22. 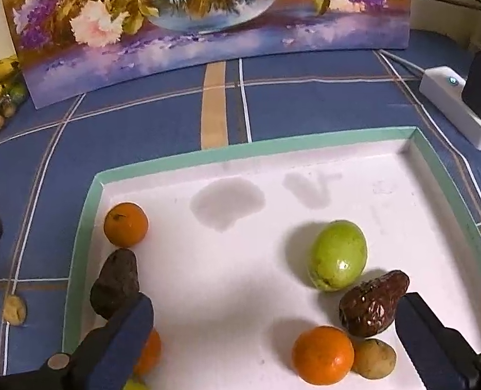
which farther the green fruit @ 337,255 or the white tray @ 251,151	The white tray
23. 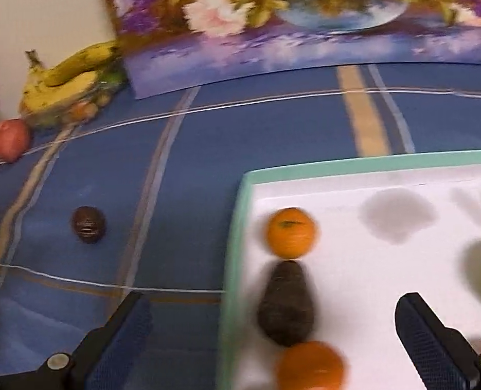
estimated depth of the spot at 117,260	255 millimetres
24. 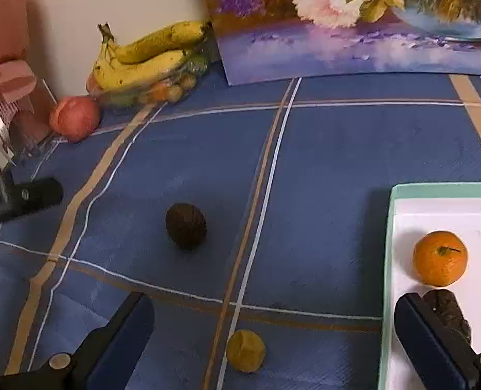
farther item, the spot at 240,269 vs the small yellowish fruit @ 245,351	The spot at 240,269
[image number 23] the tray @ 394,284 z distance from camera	180 millimetres
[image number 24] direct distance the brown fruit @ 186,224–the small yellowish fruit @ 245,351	109 millimetres
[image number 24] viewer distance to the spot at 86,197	348 millimetres
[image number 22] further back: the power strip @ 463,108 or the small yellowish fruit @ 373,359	The power strip
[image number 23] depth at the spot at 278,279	182 millimetres
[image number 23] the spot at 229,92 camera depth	379 millimetres
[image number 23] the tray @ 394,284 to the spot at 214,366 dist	128 millimetres
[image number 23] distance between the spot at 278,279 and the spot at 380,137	163 millimetres
